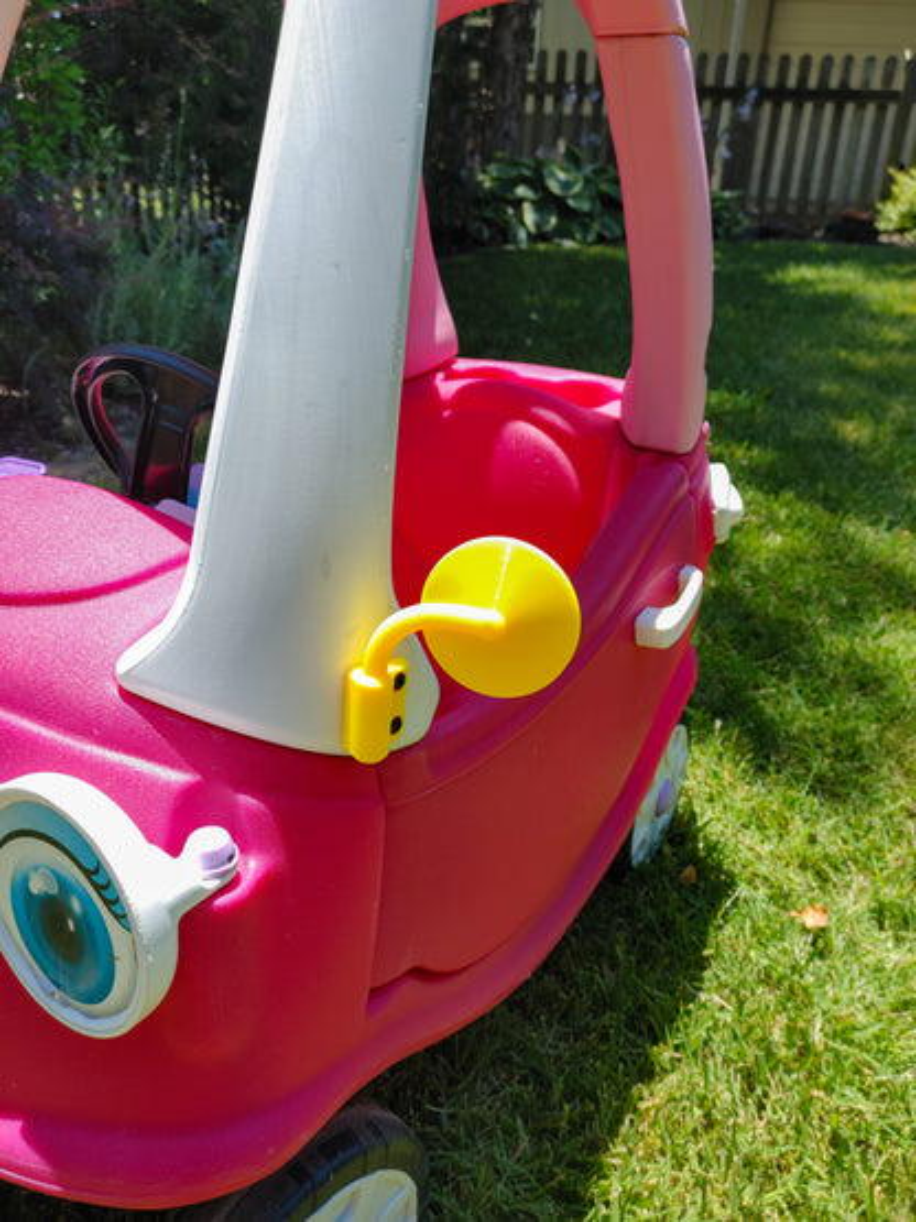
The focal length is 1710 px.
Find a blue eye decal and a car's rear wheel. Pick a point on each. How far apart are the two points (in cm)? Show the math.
Blue eye decal: at (62, 930), depth ≈ 94.5 cm
Car's rear wheel: at (659, 800), depth ≈ 154.4 cm
Offset in the image plane ≈ 40.0 cm
Depth offset = 154.4 - 94.5 = 59.9 cm
Straight-line distance = √(offset in the image plane² + depth offset²) = √(40.0² + 59.9²) = 72.0 cm
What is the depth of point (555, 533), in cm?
148.0
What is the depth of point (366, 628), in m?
0.941
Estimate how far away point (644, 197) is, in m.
1.314
